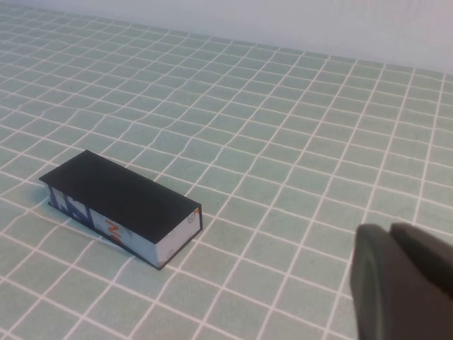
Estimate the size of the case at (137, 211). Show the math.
Actual span ~ 17.3 cm
Edges: (60, 165), (188, 242)
Apparent span = sqrt((188 - 60)**2 + (242 - 165)**2) = 149 px
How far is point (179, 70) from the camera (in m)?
0.80
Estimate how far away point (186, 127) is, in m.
0.65
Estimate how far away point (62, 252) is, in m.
0.45
